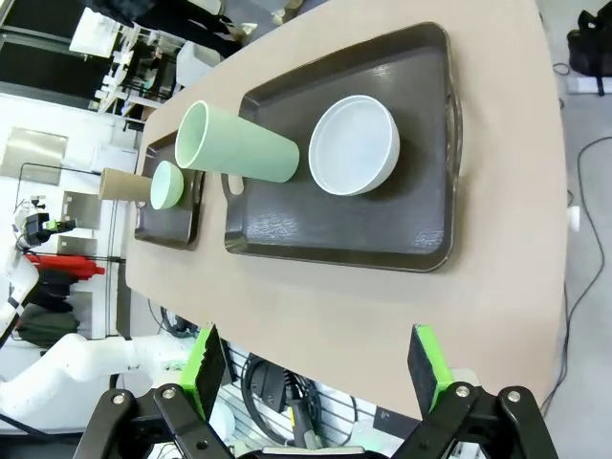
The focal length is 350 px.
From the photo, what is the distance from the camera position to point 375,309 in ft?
1.288

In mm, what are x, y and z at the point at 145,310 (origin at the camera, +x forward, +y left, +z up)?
(3230, 1640, -751)

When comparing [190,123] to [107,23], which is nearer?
[190,123]

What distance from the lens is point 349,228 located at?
42.5cm

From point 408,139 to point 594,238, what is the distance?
2.903 ft

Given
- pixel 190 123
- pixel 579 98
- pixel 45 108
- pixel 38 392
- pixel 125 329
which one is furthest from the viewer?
pixel 125 329

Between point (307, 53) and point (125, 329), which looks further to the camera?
point (125, 329)

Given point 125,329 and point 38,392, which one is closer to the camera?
point 38,392

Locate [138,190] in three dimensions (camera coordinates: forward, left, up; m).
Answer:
(0.838, 0.445, 0.120)

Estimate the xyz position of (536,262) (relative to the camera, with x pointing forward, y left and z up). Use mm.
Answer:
(270, -210, -24)

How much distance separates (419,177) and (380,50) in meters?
0.179

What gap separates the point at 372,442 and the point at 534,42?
624 mm

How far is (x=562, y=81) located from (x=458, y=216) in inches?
39.38

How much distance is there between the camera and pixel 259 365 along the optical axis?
0.738m

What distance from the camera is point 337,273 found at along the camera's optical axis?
437 millimetres

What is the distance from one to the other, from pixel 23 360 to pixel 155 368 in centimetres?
364.1

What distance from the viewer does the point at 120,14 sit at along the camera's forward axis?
156.9cm

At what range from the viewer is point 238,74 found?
66.2cm

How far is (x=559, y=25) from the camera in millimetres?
828

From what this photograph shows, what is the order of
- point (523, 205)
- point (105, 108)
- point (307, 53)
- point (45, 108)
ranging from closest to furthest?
point (523, 205), point (307, 53), point (105, 108), point (45, 108)

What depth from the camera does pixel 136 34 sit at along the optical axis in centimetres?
220.2

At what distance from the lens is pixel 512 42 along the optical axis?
0.945 feet

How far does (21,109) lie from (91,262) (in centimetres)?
199.8
